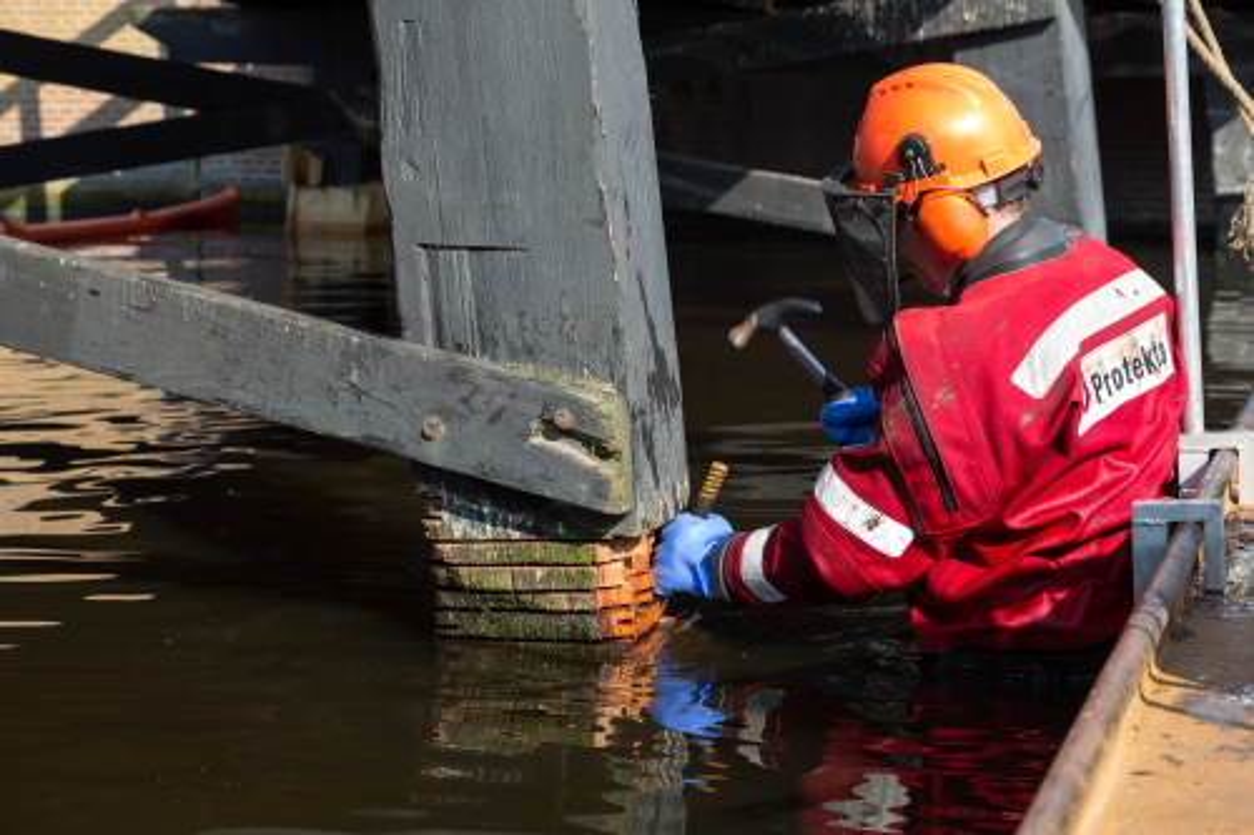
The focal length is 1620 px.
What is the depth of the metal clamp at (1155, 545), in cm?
254.5
